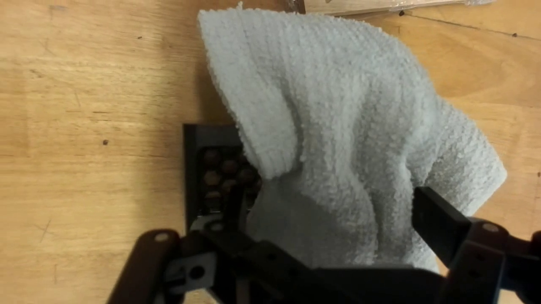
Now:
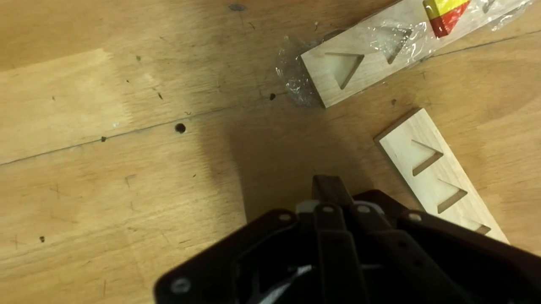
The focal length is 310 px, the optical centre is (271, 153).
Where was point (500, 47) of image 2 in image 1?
[464, 32]
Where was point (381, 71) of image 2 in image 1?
[366, 1]
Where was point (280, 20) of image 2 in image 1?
out of view
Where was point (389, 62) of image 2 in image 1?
out of view
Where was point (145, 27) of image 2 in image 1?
out of view
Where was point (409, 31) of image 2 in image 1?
out of view
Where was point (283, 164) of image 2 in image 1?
hidden
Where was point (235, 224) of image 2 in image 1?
[169, 113]
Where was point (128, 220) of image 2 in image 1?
[34, 60]
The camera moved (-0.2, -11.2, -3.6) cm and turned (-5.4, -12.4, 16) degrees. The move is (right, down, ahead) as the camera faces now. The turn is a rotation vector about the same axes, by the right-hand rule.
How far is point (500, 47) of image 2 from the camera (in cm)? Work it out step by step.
Match in image 1: (464, 32)
Lens distortion: small
With the camera's turn undone = (464, 32) rotated by (5.4, 12.4, -16) degrees = (529, -100)
Parallax in y = -100 - 47 = -147 px
Pixels from centre = -100 - 153 = -253 px
Depth = (focal length × move down - pixels from centre × move ahead) / parallax = (310 × (-11.2) - (-253) × (-3.6)) / (-147) = (-3472 - 910.8) / (-147) = -4382.8 / (-147) = 29.8 cm
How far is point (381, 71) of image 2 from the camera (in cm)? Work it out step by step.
Match in image 1: (366, 1)
Lens distortion: small
With the camera's turn undone = (366, 1) rotated by (5.4, 12.4, -16) degrees = (394, -86)
Parallax in y = -86 - 71 = -157 px
Pixels from centre = -86 - 153 = -239 px
Depth = (focal length × move down - pixels from centre × move ahead) / parallax = (310 × (-11.2) - (-239) × (-3.6)) / (-157) = (-3472 - 860.4) / (-157) = -4332.4 / (-157) = 27.6 cm
